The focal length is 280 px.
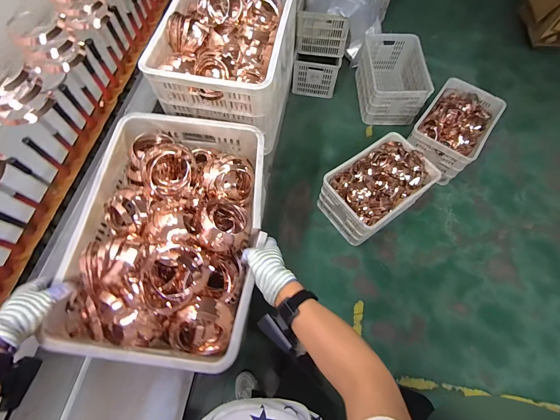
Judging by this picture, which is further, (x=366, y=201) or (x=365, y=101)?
(x=365, y=101)

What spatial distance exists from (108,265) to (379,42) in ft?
7.29

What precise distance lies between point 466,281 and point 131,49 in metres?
1.81

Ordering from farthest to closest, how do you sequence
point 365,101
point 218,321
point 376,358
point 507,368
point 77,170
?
point 365,101 > point 507,368 > point 77,170 > point 218,321 > point 376,358

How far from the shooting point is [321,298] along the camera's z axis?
4.721ft

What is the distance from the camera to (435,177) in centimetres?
149.7

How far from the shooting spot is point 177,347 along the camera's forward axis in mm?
564

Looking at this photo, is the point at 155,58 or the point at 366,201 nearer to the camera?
the point at 155,58

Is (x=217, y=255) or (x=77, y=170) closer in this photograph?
(x=217, y=255)

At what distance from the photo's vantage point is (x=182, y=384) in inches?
29.07

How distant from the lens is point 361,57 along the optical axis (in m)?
2.00

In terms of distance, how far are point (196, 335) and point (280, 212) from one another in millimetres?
1111

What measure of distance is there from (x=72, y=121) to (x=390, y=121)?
177.0 centimetres

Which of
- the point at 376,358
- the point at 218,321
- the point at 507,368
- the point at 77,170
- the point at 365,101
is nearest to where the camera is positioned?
the point at 376,358

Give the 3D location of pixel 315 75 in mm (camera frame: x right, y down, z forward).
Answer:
(242, -919, 1941)

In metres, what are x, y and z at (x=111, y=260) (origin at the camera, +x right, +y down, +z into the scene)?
(-0.323, 0.097, 0.545)

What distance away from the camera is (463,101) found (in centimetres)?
173.8

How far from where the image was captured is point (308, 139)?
1.94m

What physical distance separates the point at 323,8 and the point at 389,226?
4.535ft

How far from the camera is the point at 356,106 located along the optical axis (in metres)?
2.03

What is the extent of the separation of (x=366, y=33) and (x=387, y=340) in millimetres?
1922

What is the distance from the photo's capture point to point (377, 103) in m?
1.81

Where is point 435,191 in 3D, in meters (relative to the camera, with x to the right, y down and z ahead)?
(0.915, -0.111, 1.669)
